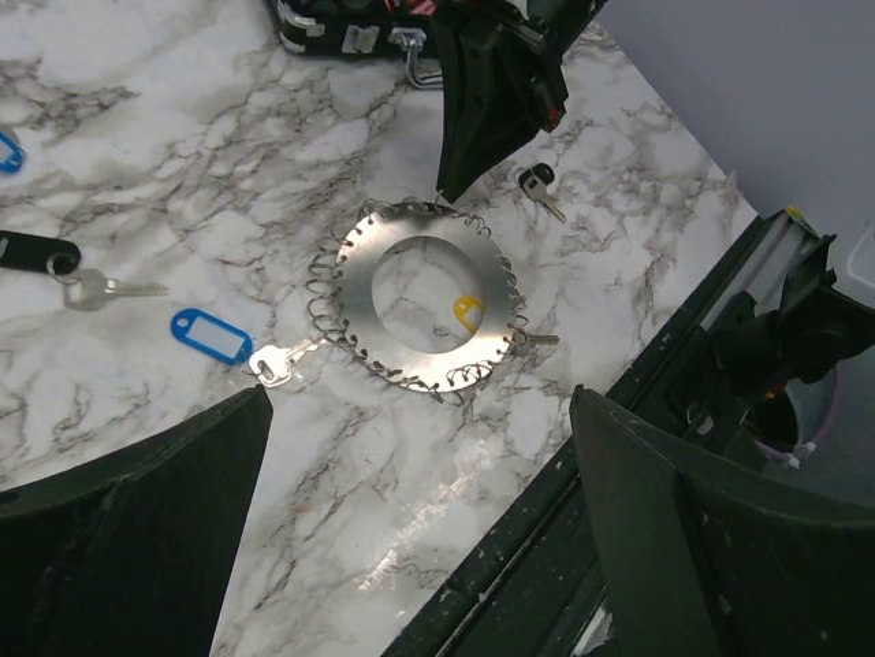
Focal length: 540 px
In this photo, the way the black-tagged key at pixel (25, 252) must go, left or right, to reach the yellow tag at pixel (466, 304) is right.
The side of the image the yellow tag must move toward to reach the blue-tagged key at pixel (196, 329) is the left.
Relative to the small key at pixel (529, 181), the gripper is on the left.
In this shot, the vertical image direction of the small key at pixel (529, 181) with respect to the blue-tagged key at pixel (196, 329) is up.
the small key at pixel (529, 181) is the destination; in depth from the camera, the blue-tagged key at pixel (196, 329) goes farther
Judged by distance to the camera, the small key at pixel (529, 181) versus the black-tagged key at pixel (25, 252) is farther.
